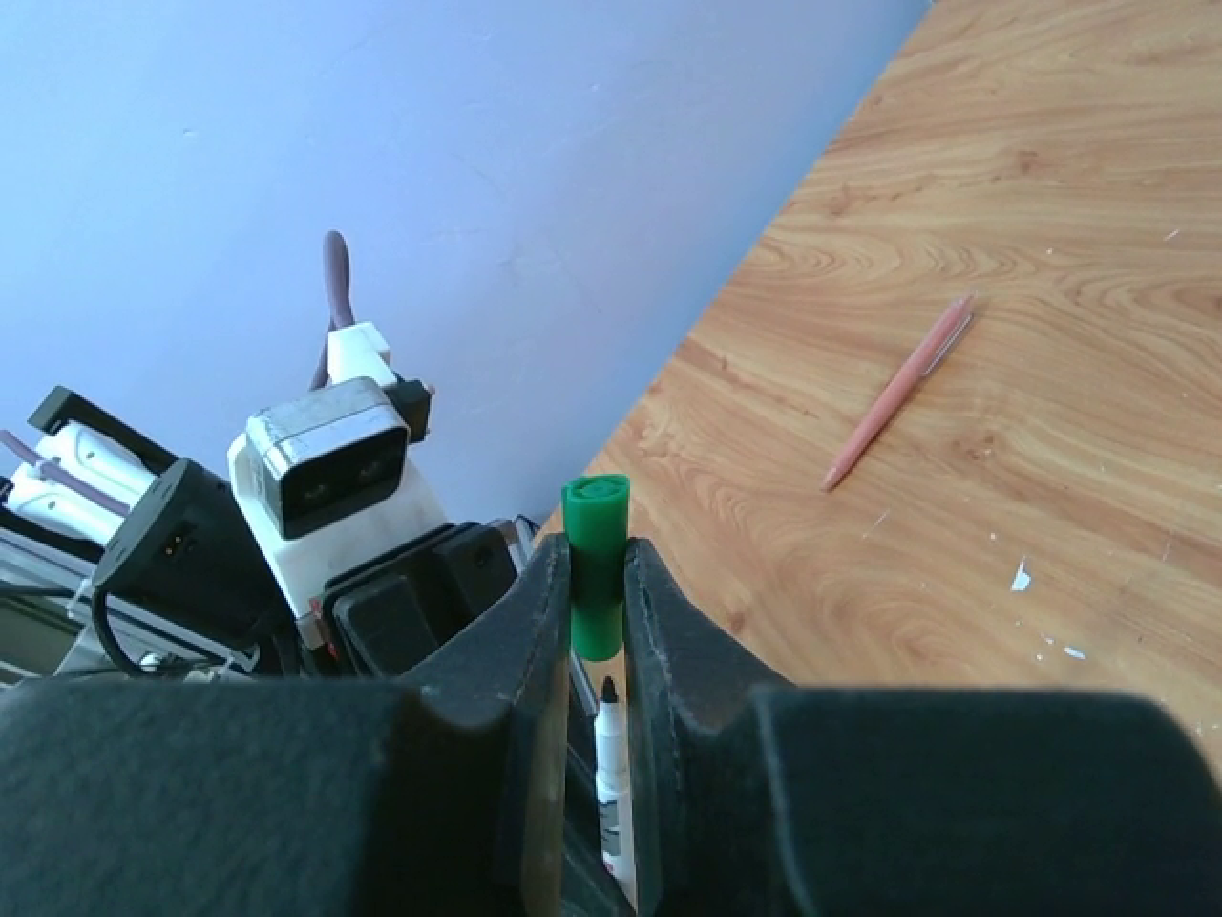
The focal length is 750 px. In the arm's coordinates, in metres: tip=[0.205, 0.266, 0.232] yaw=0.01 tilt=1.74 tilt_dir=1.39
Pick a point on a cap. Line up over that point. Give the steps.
Cap: pixel (596, 554)
Where the gripper would land: (1103, 906)
Offset right in the image ≈ 0.010 m (measured parallel to the ground, though from here the point appears left of the landing spot)
Offset up in the image ≈ -0.010 m (measured parallel to the ground, though from here the point appears above the landing spot)
Image right, in the arm's axes = (cos(yaw), sin(yaw)) = (cos(0.01), sin(0.01)) = (1.000, 0.010)
Image up, in the arm's axes = (-sin(yaw), cos(yaw)) = (-0.010, 1.000)
Move = offset right × image right + offset up × image up = 0.010 × (1.000, 0.010) + (-0.010) × (-0.010, 1.000) = (0.010, -0.010) m
Goal = tip + move = (0.205, 0.266) + (0.010, -0.010) = (0.215, 0.256) m
Distance to move = √(0.010² + (-0.010)²) = 0.014 m
Lined up before moving (within 0.02 m)? 0.014 < 0.02, so yes
